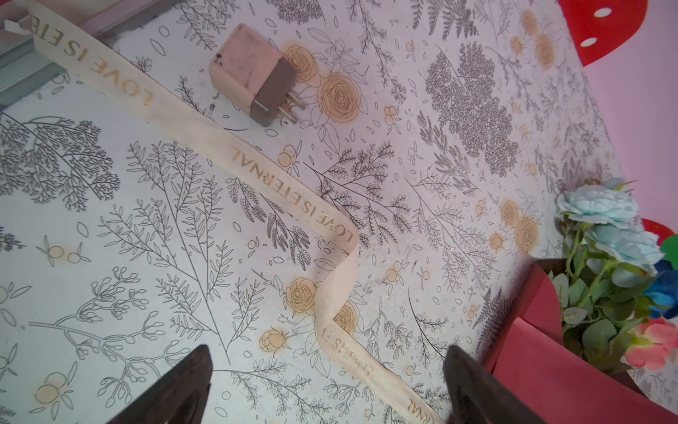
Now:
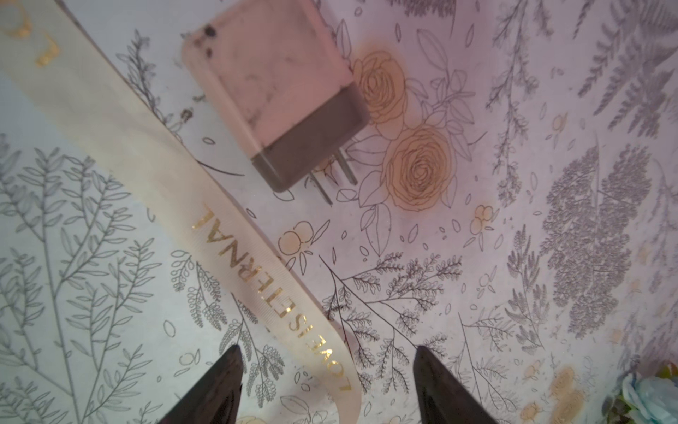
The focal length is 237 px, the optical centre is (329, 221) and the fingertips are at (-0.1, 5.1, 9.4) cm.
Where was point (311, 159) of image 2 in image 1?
[277, 94]
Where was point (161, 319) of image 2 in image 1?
[231, 222]
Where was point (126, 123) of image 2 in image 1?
[186, 119]
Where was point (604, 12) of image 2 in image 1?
out of view
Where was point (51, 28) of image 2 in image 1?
[147, 87]
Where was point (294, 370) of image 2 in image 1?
[315, 239]
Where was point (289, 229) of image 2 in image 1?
[281, 151]
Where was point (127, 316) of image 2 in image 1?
[213, 224]
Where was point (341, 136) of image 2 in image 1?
[287, 80]
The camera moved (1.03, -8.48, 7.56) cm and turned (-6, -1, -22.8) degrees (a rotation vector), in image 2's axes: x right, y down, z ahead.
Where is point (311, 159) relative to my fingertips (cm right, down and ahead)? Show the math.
Same point in image 1: (277, 94)
Lens distortion: small, but non-square pixels can throw off triangulation
Depth by eye ≈ 7.6 cm
Right of the camera = (x - centre x) * depth / focal length = (311 - 329) * 7.6 / 237 = -0.6 cm
Down from the camera = (y - centre y) * depth / focal length = (159 - 221) * 7.6 / 237 = -2.0 cm
Offset = (right, down, depth) - fingertips = (-0.6, -2.0, 7.6) - (-0.1, 5.1, 9.4) = (-0.5, -7.1, -1.8) cm
Between the fingers? no
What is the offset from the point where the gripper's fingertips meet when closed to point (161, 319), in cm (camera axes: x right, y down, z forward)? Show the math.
Same point in image 1: (231, 222)
Lens distortion: small
Without the rotation = (231, 222) rotated by (6, 1, 22.8) degrees = (247, 160)
Disparity in y = 160 - 319 = -159 px
Pixels from centre = 160 - 221 = -61 px
Depth = (focal length * move down - pixels from centre * move ahead) / disparity = (237 * (-8.48) - (-61) * 7.56) / (-159) = (-2009.76 - (-461.16)) / (-159) = -1548.6 / (-159) = 9.7 cm
Right of the camera ≈ -6.9 cm
Down from the camera ≈ 3.8 cm
Offset = (right, down, depth) - fingertips = (-6.9, 3.8, 9.7) - (-0.1, 5.1, 9.4) = (-6.8, -1.3, 0.3) cm
Between the fingers? no
